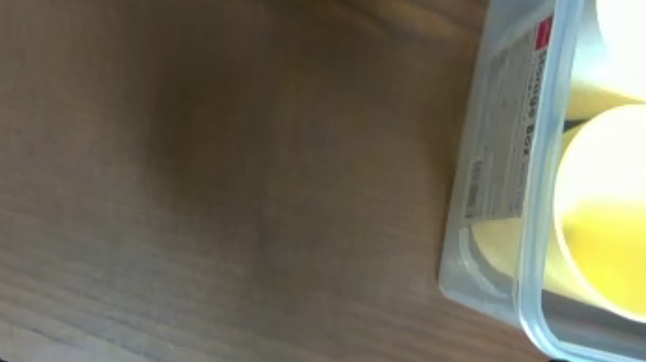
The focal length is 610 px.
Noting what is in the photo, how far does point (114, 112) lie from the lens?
27.3 cm

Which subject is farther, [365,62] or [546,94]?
[365,62]

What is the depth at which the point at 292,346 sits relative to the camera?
281 millimetres

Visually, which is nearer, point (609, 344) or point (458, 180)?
point (458, 180)

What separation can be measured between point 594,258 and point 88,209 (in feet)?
0.73

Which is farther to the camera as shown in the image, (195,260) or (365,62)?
(365,62)

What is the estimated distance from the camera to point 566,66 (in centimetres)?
20.7

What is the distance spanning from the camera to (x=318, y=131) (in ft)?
0.96

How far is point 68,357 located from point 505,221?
192 mm

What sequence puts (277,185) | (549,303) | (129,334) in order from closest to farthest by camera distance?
(129,334) < (277,185) < (549,303)

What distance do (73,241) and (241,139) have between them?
90mm

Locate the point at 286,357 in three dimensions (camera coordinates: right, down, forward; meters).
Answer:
(-0.017, 0.081, 0.279)

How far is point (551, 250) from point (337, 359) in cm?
11.4

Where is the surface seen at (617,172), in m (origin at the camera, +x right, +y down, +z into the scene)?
(0.117, -0.003, 0.255)

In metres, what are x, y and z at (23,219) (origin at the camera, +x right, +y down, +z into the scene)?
(-0.134, 0.017, 0.258)

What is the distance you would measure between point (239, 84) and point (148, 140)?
2.00 inches

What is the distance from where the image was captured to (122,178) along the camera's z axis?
270 millimetres

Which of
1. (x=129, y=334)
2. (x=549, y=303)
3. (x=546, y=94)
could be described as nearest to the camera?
(x=546, y=94)

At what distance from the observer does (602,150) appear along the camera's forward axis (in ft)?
0.79

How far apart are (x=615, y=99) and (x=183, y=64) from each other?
18.4cm

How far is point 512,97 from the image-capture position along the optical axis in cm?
24.5

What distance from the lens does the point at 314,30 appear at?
0.30 meters

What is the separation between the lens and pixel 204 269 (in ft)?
0.90
